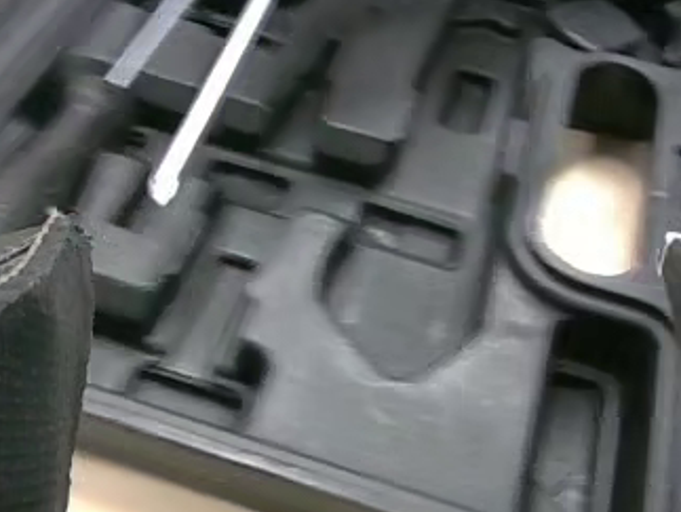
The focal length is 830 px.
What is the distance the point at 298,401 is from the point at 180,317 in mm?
44

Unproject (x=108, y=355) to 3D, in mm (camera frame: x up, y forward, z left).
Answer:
(-23, 192, 54)

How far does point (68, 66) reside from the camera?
0.241 meters

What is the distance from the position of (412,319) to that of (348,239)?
27 mm

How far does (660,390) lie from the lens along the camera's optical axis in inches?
7.26

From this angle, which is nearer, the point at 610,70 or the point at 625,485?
the point at 625,485

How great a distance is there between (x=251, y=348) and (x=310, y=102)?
93 millimetres

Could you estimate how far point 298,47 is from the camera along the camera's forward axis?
0.254 meters

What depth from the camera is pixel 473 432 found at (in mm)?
178

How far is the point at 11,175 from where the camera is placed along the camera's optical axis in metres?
0.220

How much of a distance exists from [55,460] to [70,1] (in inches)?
7.86

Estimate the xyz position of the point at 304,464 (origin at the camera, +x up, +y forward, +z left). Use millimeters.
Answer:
(-42, 166, 7)

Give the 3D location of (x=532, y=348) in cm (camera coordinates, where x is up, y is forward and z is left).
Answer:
(-2.2, 19.2, -4.4)

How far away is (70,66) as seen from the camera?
0.242m

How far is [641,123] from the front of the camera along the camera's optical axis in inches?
10.32

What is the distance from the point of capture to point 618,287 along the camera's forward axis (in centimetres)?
19.6

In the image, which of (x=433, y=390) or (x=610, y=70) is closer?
(x=433, y=390)

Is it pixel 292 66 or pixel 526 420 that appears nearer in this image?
pixel 526 420

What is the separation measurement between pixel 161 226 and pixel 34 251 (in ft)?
0.444

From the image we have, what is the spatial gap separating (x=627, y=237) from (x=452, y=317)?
6.9cm

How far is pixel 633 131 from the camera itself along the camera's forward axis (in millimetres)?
267
